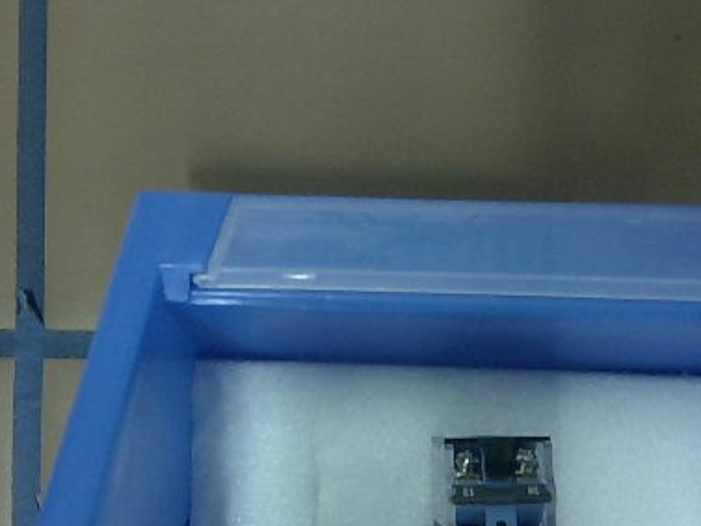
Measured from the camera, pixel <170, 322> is 26 centimetres away.
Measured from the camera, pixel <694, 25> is 32 centimetres away.
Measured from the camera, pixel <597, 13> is 33 centimetres away.
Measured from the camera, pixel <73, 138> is 33 centimetres away.
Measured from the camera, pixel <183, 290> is 26 centimetres away.
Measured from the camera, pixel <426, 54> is 33 centimetres away.
